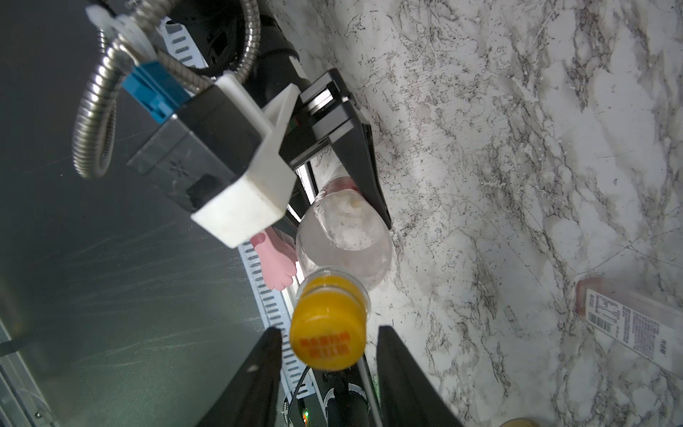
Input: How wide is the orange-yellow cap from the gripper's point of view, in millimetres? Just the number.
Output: 25
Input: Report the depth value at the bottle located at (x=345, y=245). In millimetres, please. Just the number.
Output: 141
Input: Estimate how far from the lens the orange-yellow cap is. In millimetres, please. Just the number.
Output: 77
